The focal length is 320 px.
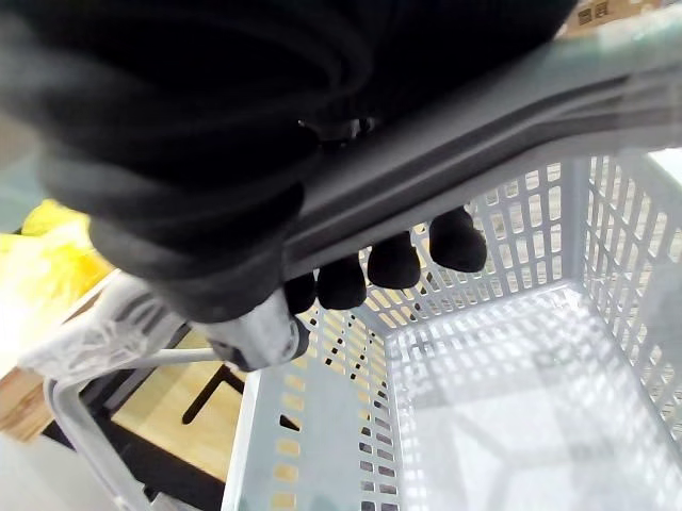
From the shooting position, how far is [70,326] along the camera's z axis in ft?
0.279

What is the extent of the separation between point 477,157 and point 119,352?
0.099 m

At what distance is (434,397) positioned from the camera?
329mm

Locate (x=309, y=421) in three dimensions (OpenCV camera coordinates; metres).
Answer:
(-0.017, 0.111, 0.232)

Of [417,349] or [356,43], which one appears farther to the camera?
[417,349]

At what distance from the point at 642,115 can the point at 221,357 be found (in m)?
0.102

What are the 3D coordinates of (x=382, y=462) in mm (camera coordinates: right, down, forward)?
(46, 179, 295)

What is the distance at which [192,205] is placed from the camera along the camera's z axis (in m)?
0.050

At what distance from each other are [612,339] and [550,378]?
0.060 m

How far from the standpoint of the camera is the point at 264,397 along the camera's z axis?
20.3cm

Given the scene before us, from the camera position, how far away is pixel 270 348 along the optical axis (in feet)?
0.265

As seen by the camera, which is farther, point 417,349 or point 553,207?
point 417,349

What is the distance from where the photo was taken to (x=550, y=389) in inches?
11.22

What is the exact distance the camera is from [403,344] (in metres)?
0.373

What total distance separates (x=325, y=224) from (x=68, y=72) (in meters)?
0.047

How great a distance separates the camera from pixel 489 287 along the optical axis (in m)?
0.335

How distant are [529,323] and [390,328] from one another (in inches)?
5.59

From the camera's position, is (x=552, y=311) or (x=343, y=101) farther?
(x=552, y=311)

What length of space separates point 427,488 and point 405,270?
269 mm

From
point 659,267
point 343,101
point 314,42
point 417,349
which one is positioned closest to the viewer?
point 314,42

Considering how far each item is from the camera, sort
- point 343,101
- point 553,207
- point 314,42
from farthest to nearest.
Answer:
point 553,207 > point 343,101 > point 314,42

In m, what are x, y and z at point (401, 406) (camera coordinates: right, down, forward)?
(0.072, 0.145, 0.338)

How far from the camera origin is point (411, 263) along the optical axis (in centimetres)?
12.0
